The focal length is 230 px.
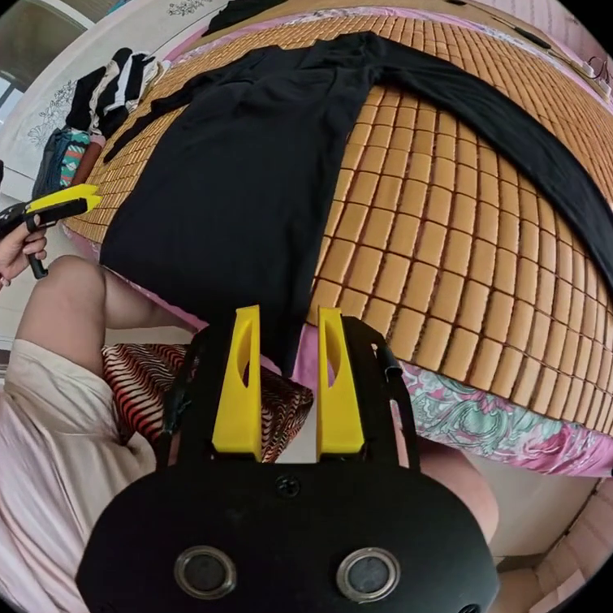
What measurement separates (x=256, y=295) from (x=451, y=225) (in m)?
0.185

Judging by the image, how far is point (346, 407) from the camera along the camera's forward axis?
0.224 feet

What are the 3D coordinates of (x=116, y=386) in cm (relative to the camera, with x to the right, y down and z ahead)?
(-31.2, 13.4, 28.1)

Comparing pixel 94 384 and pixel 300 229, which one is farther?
pixel 94 384

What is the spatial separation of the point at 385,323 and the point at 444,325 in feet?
0.155

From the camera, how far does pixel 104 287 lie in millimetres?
414

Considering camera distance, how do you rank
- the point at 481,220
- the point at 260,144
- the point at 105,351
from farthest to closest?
the point at 105,351 > the point at 260,144 > the point at 481,220

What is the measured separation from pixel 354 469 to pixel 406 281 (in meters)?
0.154

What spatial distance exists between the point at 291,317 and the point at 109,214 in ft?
1.553

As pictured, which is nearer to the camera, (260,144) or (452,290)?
(452,290)

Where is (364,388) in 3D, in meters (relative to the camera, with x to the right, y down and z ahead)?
(0.020, 0.028, 0.075)

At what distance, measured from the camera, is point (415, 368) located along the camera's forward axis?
16.5 cm

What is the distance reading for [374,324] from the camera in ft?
0.569

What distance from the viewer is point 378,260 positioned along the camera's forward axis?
180 mm

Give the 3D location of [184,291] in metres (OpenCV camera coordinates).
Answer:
(-0.140, -0.018, 0.239)

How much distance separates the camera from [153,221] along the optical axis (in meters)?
0.266

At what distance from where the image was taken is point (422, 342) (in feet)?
0.531

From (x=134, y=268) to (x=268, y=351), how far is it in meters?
0.255

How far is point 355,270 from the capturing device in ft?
0.606

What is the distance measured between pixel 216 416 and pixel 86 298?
0.532 metres

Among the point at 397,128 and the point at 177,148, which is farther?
the point at 177,148

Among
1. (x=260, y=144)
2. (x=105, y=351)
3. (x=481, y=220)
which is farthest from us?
(x=105, y=351)

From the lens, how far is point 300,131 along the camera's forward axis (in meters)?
0.218
